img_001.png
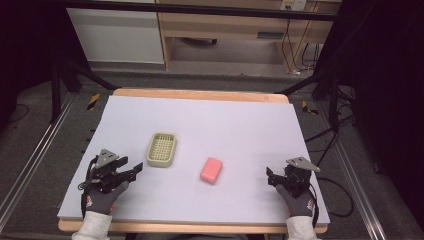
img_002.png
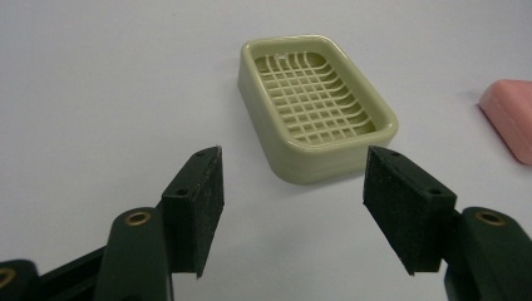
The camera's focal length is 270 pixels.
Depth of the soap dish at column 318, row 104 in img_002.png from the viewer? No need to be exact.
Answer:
21 cm.
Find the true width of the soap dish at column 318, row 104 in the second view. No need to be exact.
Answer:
9 cm.
